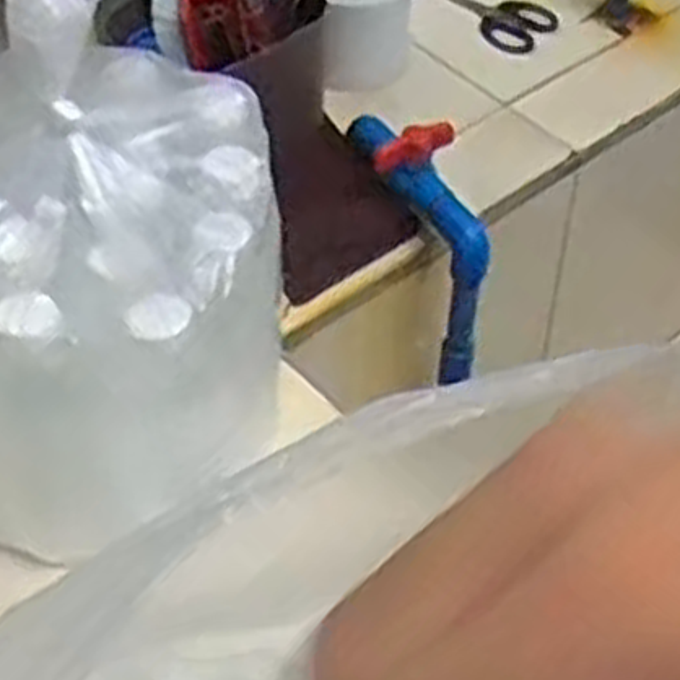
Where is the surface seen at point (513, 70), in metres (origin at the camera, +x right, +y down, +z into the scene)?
(0.160, -0.248, 1.136)

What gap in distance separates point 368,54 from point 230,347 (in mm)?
425

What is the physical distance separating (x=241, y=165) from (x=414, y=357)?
300 millimetres

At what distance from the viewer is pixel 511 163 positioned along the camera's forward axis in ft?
3.365

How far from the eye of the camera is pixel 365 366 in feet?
3.000

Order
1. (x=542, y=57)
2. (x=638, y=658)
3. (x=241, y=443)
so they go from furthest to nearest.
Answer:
1. (x=542, y=57)
2. (x=241, y=443)
3. (x=638, y=658)

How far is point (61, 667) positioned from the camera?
25.7cm

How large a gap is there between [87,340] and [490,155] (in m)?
0.521

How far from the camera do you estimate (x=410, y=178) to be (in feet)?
2.937

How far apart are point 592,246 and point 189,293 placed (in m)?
0.838

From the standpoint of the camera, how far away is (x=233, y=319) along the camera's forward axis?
0.664 m

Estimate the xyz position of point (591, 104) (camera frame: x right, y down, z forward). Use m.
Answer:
(0.227, -0.212, 1.110)

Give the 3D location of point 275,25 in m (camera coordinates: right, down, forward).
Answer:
(-0.048, -0.239, 0.940)

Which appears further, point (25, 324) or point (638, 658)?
point (25, 324)

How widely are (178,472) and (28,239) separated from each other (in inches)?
5.70

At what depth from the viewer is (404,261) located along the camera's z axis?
0.901 m

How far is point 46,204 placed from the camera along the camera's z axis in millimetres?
646

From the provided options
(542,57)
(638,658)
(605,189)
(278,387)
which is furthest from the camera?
(605,189)

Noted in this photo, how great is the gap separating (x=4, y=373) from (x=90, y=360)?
0.046 metres

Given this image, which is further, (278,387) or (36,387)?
(278,387)

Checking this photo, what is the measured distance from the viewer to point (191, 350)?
0.625 m

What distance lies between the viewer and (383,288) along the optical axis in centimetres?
90.3

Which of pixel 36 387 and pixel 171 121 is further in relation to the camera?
pixel 171 121
